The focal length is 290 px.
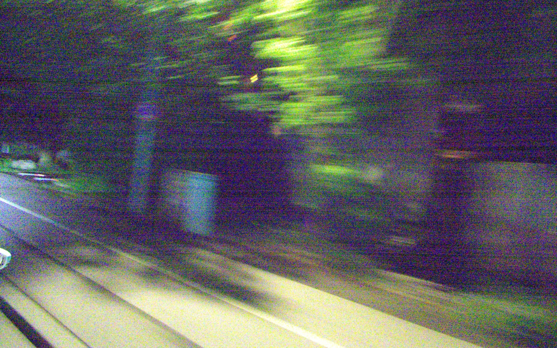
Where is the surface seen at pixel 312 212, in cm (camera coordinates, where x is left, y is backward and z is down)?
(-64, -557, 57)

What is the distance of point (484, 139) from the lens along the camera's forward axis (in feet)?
46.9

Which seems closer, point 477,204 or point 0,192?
point 477,204

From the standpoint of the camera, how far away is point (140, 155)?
865cm

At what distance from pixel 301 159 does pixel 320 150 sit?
10823 mm

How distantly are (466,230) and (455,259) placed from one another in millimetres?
747

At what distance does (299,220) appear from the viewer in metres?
9.12

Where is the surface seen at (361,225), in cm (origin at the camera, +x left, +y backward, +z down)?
(-147, -516, 75)

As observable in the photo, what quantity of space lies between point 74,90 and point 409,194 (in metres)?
13.2

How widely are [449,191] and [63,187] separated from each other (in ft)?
37.9

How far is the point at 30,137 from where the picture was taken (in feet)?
82.5

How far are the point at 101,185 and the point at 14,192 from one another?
9.65 feet

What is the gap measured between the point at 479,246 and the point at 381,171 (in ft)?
30.0

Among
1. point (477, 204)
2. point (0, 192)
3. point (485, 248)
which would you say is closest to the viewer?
point (485, 248)

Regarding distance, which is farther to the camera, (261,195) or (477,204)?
(261,195)

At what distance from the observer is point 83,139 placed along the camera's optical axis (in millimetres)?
7420

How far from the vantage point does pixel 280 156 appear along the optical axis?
13.5 meters

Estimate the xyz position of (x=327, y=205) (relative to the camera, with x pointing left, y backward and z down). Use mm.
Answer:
(-902, -5371, 428)

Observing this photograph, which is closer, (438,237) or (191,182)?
(191,182)

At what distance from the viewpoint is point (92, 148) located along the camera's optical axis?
7.26 meters

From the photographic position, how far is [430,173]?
521 inches

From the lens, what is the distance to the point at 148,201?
7156mm

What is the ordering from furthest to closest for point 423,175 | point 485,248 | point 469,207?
1. point 423,175
2. point 469,207
3. point 485,248
